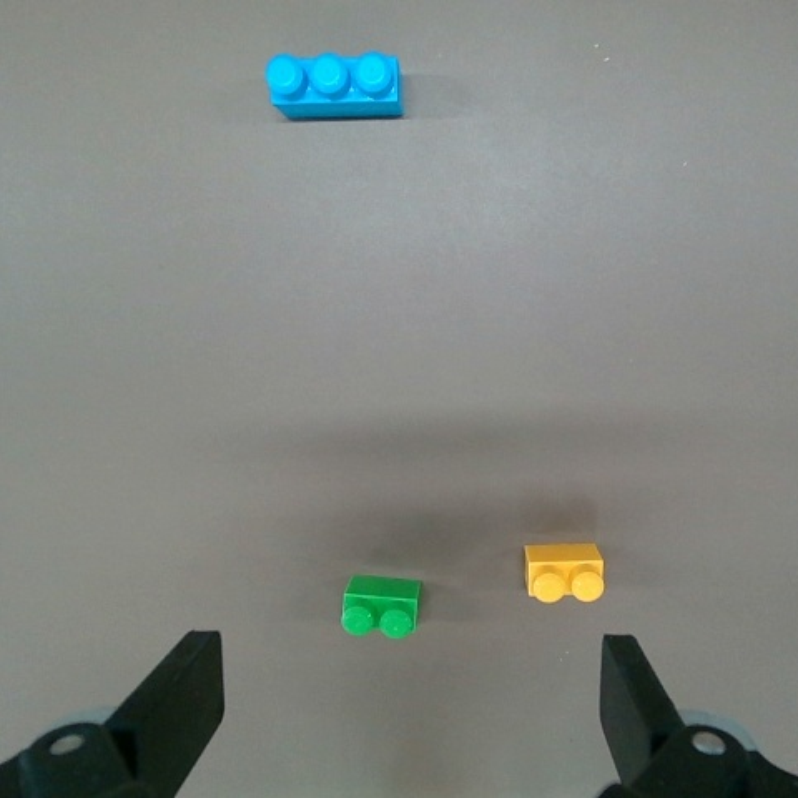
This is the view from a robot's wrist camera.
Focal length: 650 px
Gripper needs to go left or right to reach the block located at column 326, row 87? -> Left.
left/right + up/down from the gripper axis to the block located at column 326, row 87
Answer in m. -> 0.082 m to the left, 0.263 m up.
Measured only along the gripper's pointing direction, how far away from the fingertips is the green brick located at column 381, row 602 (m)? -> 0.362 m.
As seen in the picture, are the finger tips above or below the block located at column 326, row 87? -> Below.
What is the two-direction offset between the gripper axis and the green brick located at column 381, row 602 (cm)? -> 5.2 cm to the left, 13.4 cm down.
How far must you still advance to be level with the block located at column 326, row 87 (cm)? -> 31.7 cm.
